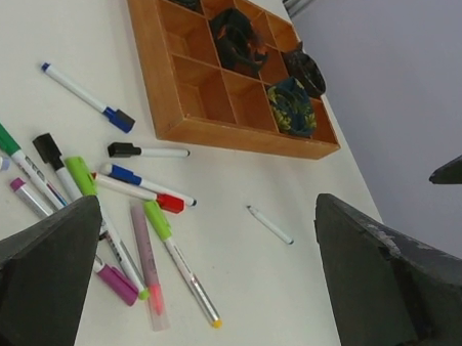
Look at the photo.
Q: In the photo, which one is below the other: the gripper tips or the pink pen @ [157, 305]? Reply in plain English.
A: The pink pen @ [157, 305] appears below the gripper tips in the photo.
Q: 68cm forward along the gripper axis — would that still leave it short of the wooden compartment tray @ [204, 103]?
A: no
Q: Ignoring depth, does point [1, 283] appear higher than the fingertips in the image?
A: No.
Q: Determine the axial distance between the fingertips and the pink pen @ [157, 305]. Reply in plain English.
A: Projected onto the approach axis, the distance from the fingertips to the pink pen @ [157, 305] comes to 3.9cm.
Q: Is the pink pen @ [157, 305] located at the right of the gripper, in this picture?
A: no
